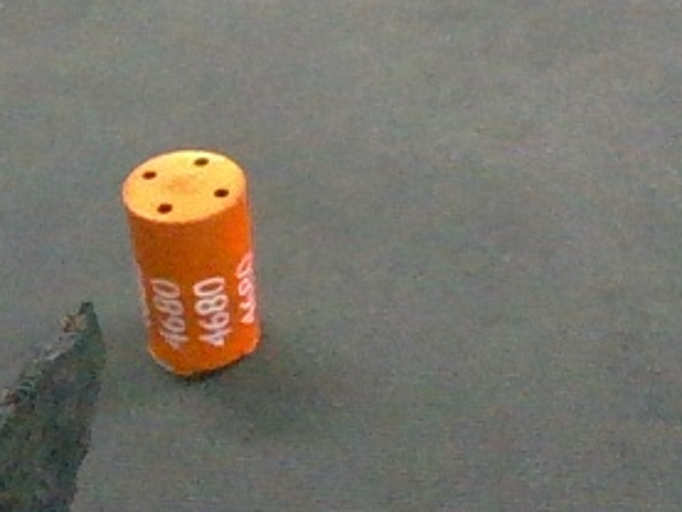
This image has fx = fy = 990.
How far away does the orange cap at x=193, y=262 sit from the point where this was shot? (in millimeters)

About 360 mm.

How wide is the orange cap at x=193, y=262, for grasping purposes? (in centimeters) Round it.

About 4 cm.

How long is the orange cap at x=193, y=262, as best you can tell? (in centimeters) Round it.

About 9 cm.

